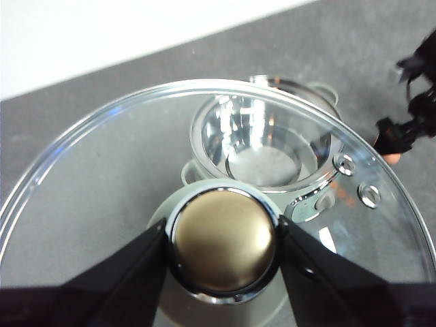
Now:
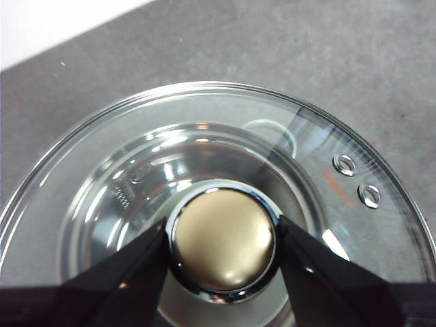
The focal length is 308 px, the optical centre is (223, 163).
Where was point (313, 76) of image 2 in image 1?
[372, 79]
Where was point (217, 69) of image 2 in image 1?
[297, 66]
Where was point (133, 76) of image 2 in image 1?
[237, 64]
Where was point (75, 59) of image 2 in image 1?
[201, 50]
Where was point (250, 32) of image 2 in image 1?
[328, 45]
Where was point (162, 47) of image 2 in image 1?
[260, 48]
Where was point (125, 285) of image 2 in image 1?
on the gripper
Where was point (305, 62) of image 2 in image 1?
[367, 69]
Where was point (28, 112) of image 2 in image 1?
[168, 77]
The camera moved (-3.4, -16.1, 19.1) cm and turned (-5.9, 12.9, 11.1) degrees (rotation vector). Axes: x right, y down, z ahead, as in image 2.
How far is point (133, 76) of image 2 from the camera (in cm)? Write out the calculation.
Match in image 1: (237, 64)
Lens distortion: small
With the camera's turn undone = (237, 64) rotated by (5.9, -12.9, -11.1) degrees = (143, 31)
Disparity in y = 31 - 76 = -45 px
Pixels from centre = 31 - 163 = -132 px
Depth = (focal length · move down - pixels from centre · move ahead) / disparity = (308 · (-16.1) - (-132) · 19.1) / (-45) = (-4958.8 - (-2521.2)) / (-45) = -2437.6 / (-45) = 54.2 cm
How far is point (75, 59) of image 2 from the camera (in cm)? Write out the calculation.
Match in image 1: (201, 50)
Lens distortion: small
With the camera's turn undone = (201, 50) rotated by (5.9, -12.9, -11.1) degrees = (99, 20)
Disparity in y = 20 - 59 = -39 px
Pixels from centre = 20 - 163 = -143 px
Depth = (focal length · move down - pixels from centre · move ahead) / disparity = (308 · (-16.1) - (-143) · 19.1) / (-39) = (-4958.8 - (-2731.3)) / (-39) = -2227.5 / (-39) = 57.1 cm
